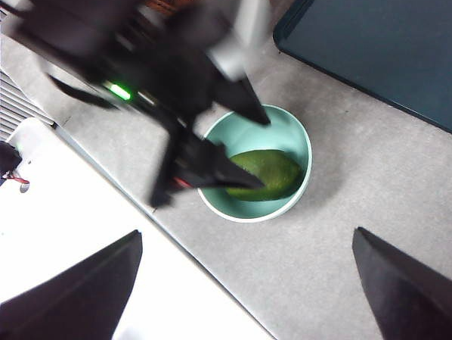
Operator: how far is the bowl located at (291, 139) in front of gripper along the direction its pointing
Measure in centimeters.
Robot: Around 23.9 centimeters
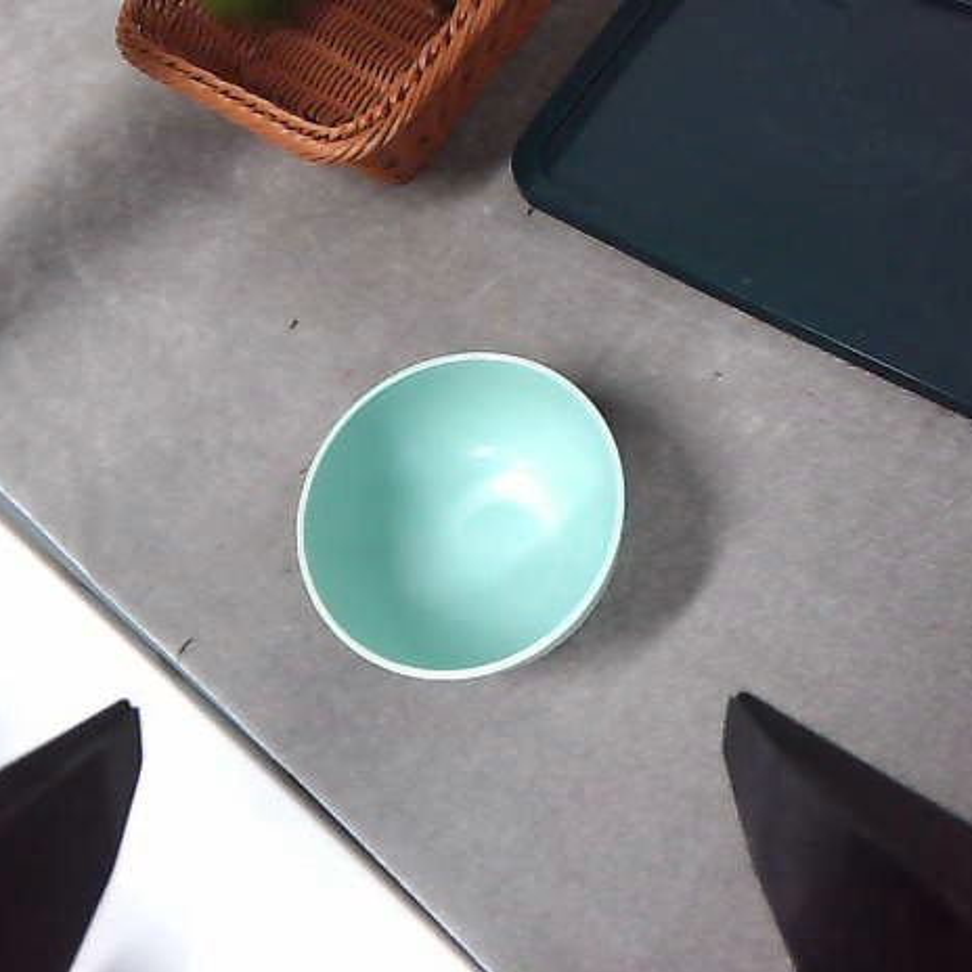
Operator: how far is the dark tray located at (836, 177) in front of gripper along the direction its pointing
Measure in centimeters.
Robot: Around 29.9 centimeters
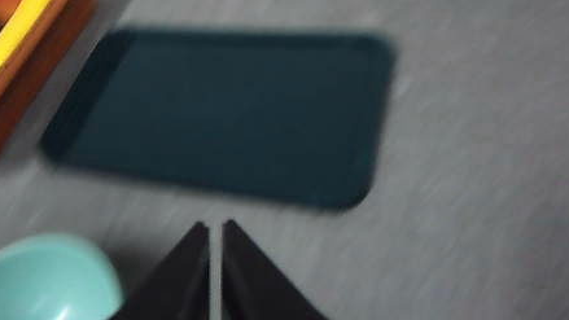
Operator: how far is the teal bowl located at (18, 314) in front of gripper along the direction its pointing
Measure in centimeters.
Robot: Around 19.8 centimeters
